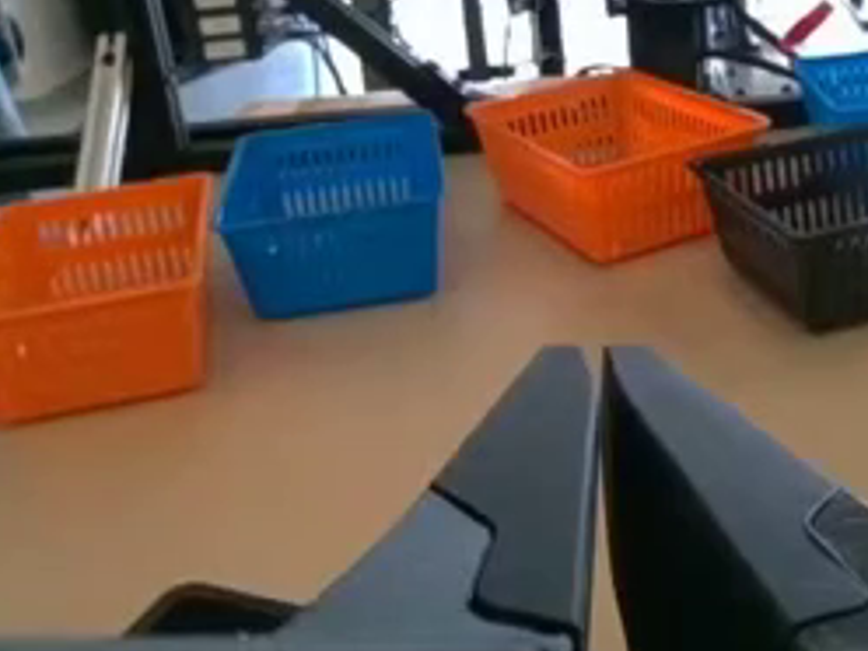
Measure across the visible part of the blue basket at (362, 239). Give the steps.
Real size ≈ 10.4 cm
Edges: (218, 233), (440, 200)
Size in the image = √((440 - 218)² + (233 - 200)²) = 224 px
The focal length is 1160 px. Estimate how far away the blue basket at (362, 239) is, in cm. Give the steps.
Depth = focal length × real size / size in the image = 1160 × 10.4 / 224 = 53.9 cm
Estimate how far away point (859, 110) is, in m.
0.650
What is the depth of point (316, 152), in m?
0.665
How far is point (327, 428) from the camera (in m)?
0.466
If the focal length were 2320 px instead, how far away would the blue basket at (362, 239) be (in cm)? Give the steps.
Depth = focal length × real size / size in the image = 2320 × 10.4 / 224 = 107.7 cm
